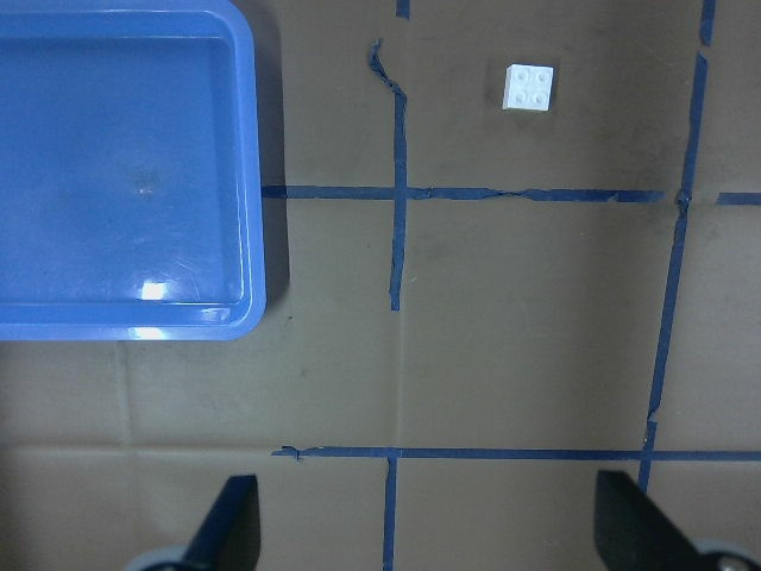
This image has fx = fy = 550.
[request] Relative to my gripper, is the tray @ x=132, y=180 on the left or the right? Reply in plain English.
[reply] Left.
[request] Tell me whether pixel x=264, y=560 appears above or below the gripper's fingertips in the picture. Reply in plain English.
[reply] In the picture, pixel x=264, y=560 is below the gripper's fingertips.
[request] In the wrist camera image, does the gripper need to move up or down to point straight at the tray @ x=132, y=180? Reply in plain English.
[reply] That's a move up.
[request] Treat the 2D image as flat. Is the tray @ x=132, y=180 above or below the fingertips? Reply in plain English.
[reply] The tray @ x=132, y=180 appears above the fingertips in the 2D image.
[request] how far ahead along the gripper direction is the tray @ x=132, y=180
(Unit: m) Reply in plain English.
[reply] 0.315 meters more.
